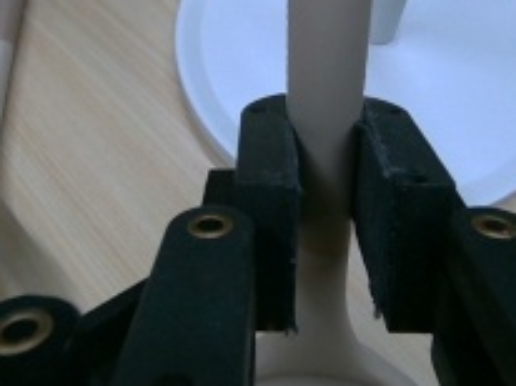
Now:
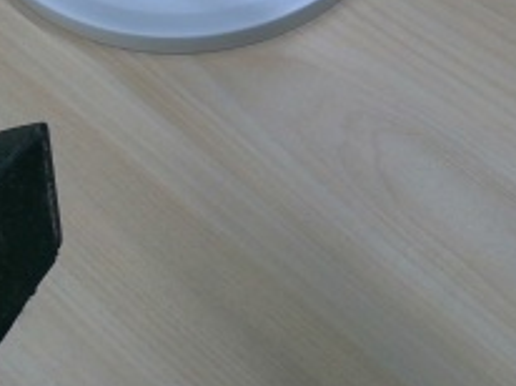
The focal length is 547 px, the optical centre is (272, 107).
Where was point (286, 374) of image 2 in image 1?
out of view
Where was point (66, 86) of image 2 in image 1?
hidden
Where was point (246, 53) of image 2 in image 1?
hidden
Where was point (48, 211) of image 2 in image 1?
on the gripper
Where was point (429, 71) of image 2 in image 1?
out of view
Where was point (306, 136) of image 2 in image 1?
hidden
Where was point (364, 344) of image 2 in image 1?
out of view
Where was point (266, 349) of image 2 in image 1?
out of view
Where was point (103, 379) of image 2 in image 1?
out of view
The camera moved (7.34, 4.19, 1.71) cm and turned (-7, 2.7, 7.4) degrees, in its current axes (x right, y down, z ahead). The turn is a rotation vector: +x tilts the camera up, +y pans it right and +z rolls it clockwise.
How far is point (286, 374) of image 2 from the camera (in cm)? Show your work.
Match in image 1: out of view, so can't triangulate
Estimated depth ≈ 18.1 cm
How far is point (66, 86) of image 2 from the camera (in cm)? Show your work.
Match in image 1: hidden, so can't triangulate
Estimated depth ≈ 22.1 cm
